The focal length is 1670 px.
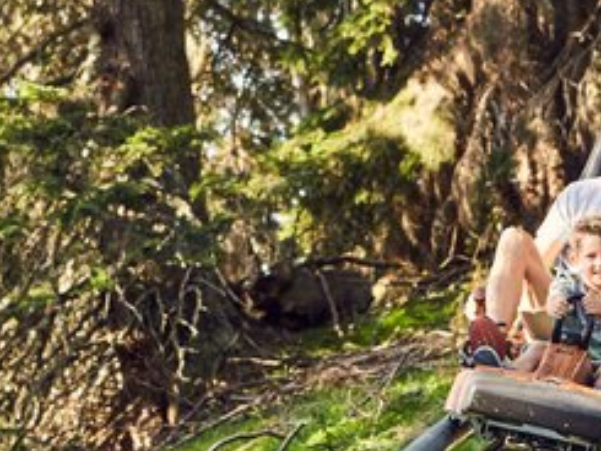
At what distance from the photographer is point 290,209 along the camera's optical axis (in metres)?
17.6

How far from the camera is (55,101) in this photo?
14904 mm

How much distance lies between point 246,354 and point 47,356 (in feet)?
6.65

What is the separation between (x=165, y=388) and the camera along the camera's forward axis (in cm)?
1546

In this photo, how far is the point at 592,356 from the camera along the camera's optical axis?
6512 mm

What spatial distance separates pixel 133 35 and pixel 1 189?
2593mm

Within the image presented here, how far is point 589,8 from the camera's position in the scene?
19.5 metres

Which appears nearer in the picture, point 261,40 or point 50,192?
point 50,192

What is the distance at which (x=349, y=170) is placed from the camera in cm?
1801

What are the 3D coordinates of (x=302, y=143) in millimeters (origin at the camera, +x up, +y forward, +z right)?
(861, 17673, 28)

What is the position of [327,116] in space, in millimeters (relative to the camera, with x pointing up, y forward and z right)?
(1201, 18558, 300)

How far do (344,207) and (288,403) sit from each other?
4483mm

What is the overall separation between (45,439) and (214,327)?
6.13 ft

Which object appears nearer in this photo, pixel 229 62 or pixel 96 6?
pixel 96 6

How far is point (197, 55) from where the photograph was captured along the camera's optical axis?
2007 centimetres

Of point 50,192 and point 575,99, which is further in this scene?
point 575,99

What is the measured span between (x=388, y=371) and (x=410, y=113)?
4.54m

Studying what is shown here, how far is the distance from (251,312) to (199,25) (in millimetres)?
4248

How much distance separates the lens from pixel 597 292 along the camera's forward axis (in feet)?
21.7

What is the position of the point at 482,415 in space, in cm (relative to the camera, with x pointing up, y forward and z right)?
(-69, 609, 66)

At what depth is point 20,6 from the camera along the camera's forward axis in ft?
55.1
